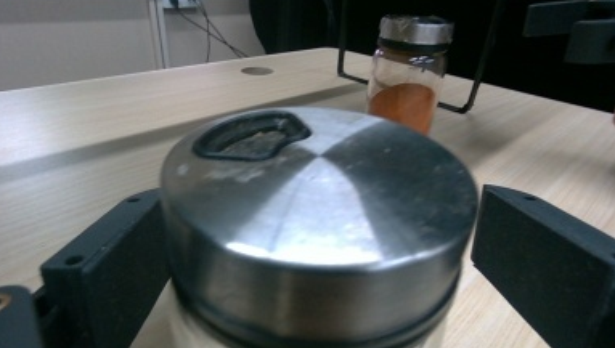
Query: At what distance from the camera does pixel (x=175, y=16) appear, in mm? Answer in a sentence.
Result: Along the camera's viewing axis, pixel (x=175, y=16) is 1544 millimetres out.
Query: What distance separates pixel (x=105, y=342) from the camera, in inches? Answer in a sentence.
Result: Pixel (x=105, y=342) sits 2.4 inches from the camera.
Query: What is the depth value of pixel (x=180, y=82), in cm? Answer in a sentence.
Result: The z-distance from the camera to pixel (x=180, y=82) is 49.2 centimetres.
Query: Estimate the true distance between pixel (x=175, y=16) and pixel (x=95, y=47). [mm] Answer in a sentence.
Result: distance from pixel (x=175, y=16) to pixel (x=95, y=47) is roughly 369 millimetres
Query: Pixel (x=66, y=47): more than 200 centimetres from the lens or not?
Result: no
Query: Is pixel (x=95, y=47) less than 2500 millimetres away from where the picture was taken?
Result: yes
